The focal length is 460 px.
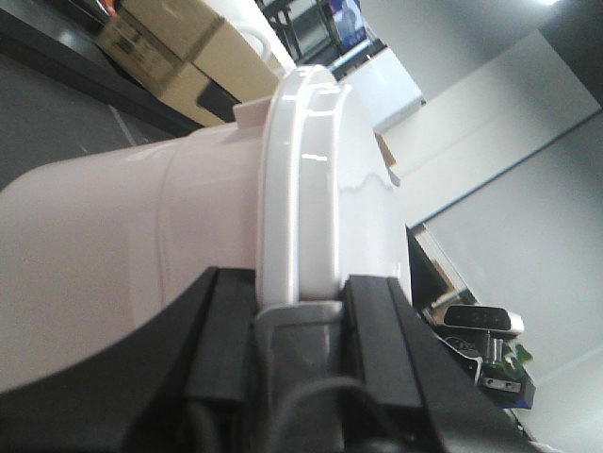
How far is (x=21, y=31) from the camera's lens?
28.66 inches

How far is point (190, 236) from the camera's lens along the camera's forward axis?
0.127 meters

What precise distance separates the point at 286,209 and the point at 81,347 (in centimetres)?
8.3

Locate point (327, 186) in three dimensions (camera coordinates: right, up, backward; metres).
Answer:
(0.009, 0.005, -0.111)

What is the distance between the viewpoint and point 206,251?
0.123 metres

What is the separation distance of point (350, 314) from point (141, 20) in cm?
104.6

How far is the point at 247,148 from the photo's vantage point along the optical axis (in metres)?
0.139

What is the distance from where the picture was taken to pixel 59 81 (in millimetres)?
821

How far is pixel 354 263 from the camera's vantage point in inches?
4.99

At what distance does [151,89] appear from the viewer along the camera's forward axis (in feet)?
3.326

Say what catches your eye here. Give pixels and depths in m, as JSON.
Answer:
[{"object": "grey latch", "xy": [299, 325], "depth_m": 0.093}]

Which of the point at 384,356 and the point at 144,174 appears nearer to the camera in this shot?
the point at 384,356

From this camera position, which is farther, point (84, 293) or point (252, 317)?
point (84, 293)

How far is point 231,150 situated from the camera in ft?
0.466

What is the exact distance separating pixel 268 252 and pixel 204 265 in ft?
0.091

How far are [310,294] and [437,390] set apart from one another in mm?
35

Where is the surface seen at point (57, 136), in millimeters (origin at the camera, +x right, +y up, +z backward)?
(-352, 106, -712)

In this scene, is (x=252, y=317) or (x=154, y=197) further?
(x=154, y=197)
